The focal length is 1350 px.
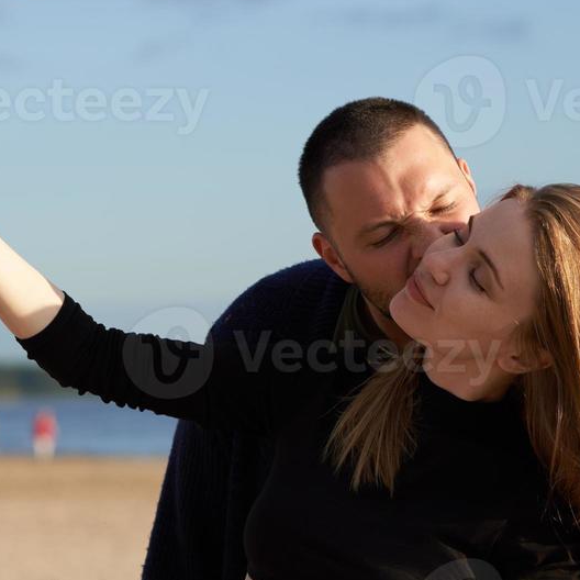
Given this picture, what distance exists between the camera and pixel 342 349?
251cm

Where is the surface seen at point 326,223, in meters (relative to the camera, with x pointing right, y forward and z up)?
(0.07, 2.73, 0.13)

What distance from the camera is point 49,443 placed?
128 ft

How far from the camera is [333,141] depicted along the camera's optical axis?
277cm

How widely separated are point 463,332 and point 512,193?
0.26 metres

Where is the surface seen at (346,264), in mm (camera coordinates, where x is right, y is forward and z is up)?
(111, 2659, 50)

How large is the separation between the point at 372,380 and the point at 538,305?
339mm

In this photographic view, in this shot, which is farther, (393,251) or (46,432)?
(46,432)

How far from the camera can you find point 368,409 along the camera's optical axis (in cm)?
221

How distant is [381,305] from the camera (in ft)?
8.41

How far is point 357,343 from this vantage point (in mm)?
2496

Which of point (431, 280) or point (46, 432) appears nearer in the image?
point (431, 280)

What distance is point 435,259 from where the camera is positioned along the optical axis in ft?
7.22

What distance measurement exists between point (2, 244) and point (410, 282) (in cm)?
67

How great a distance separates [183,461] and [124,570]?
1134cm

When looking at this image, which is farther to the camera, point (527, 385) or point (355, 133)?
point (355, 133)

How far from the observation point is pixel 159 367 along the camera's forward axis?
2.32m

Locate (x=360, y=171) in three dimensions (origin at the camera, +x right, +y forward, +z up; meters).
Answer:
(0.14, 2.67, 0.23)

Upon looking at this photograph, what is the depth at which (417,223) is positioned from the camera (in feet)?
8.44

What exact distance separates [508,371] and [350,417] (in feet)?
0.87

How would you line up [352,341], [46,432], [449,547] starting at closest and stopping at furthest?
[449,547], [352,341], [46,432]

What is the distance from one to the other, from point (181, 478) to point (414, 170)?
31.8 inches

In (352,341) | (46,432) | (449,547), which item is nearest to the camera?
(449,547)
